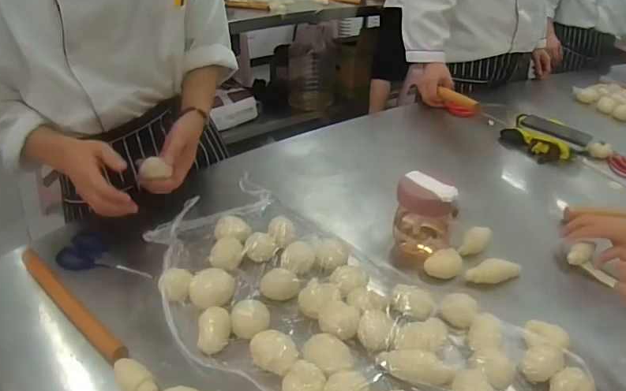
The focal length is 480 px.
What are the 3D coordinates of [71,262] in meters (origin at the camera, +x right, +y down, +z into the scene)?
(-0.368, 0.083, 0.660)

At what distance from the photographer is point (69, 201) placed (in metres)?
0.808

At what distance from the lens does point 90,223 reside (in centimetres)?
76.6

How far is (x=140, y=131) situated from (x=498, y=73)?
977 millimetres

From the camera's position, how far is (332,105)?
8.689 feet

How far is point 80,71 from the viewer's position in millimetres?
678

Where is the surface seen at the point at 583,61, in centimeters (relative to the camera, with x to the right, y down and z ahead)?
(113.8, -63.8, 182.6)

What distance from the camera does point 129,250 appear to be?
0.698 metres

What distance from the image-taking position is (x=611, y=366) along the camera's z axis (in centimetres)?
48.0

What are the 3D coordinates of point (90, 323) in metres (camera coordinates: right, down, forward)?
(-0.284, 0.145, 0.547)

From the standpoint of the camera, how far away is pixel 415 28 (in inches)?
45.15

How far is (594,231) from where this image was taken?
64.0cm

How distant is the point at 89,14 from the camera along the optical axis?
0.651 metres
